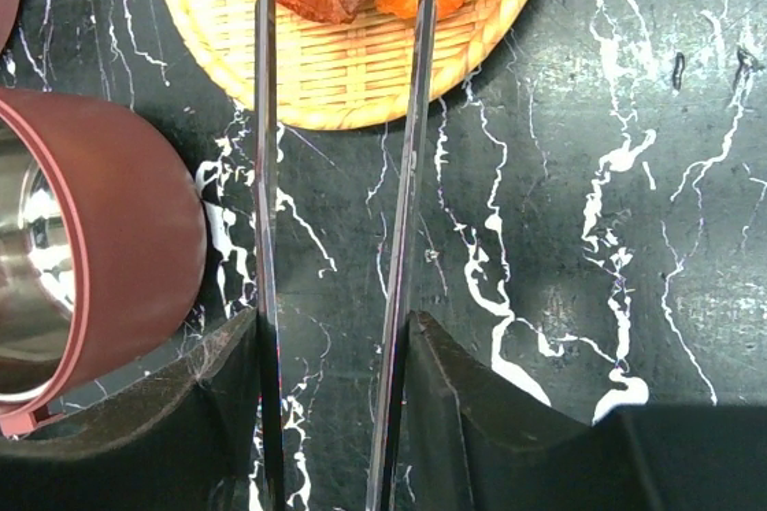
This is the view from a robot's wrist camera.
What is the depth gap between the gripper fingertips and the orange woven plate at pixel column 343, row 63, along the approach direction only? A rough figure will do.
14 centimeters
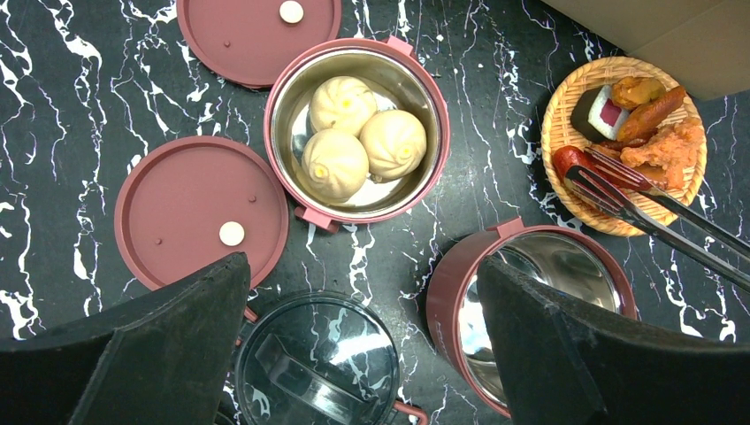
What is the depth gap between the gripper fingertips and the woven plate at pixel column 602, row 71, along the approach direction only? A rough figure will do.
27 centimeters
